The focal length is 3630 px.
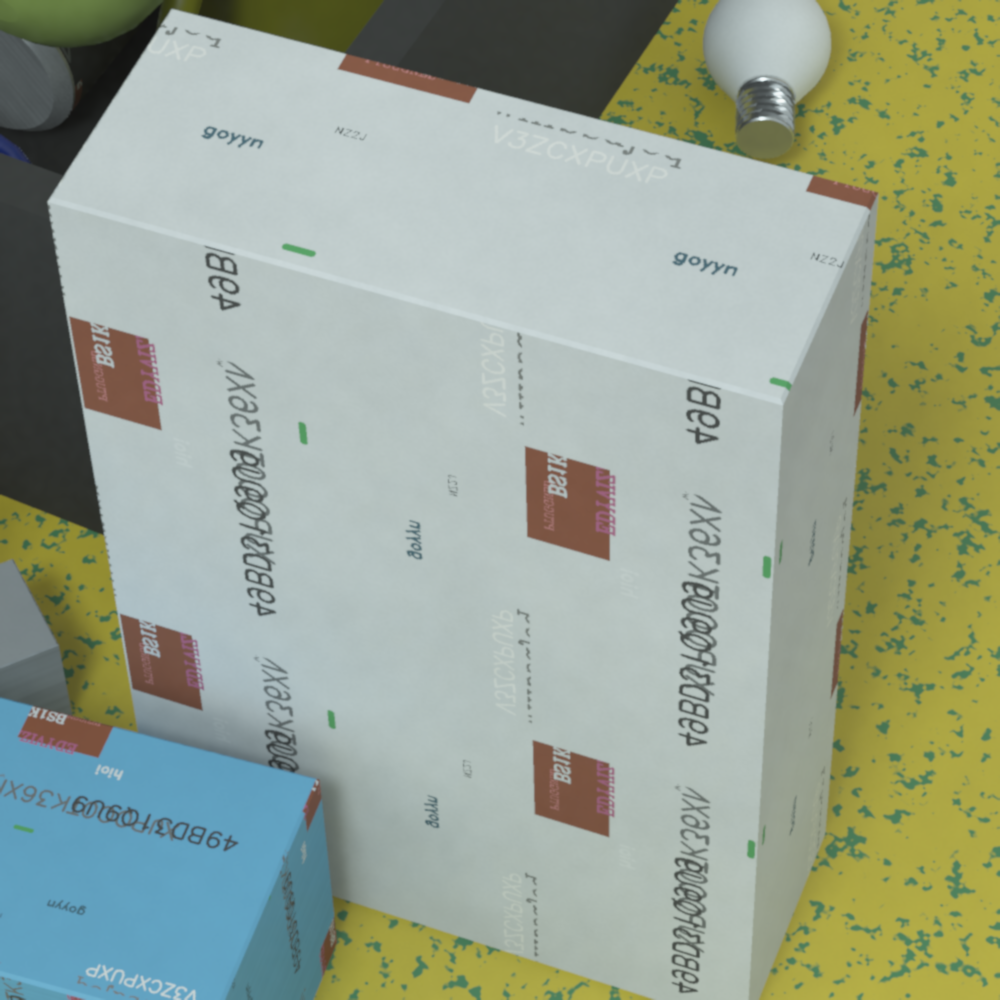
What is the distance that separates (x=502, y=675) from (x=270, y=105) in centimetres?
13.6

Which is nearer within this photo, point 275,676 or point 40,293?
point 275,676

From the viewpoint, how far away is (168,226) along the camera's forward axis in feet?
2.335

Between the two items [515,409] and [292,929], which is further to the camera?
[292,929]

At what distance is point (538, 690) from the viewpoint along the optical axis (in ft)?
2.562

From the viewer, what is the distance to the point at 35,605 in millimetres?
901

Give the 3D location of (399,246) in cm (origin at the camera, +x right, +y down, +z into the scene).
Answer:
(-2.0, -4.9, 70.7)

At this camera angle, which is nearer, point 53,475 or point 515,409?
point 515,409

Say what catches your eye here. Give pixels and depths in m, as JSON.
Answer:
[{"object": "box", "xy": [479, 488], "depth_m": 0.735}]

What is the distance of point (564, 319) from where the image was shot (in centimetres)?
69.4

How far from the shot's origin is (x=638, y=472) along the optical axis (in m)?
0.711

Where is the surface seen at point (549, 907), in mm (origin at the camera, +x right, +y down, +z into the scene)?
(12, 95, 846)

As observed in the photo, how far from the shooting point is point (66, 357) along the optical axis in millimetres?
900

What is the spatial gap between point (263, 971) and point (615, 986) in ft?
0.316

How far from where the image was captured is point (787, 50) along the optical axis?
3.350 ft

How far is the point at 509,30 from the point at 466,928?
0.795 feet

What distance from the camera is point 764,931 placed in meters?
0.838

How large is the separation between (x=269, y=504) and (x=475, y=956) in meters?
0.155
